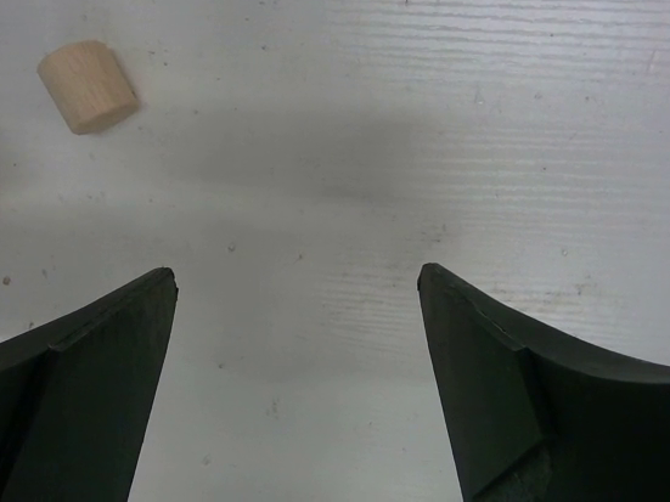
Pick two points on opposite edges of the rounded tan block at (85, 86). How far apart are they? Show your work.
True span ≈ 2.8 cm
Edge pixels: (56, 102), (119, 69)
Span in the image = √((119 − 56)² + (102 − 69)²) = 71 px
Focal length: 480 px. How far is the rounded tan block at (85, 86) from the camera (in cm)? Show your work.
Distance from the camera = focal length × true span ÷ span in the image = 480 × 2.8 ÷ 71 = 18.9 cm
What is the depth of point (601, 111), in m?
0.18
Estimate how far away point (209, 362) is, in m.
0.24
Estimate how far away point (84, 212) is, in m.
0.23
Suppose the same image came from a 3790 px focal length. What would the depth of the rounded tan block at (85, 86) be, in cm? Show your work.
Distance from the camera = focal length × true span ÷ span in the image = 3790 × 2.8 ÷ 71 = 149.5 cm
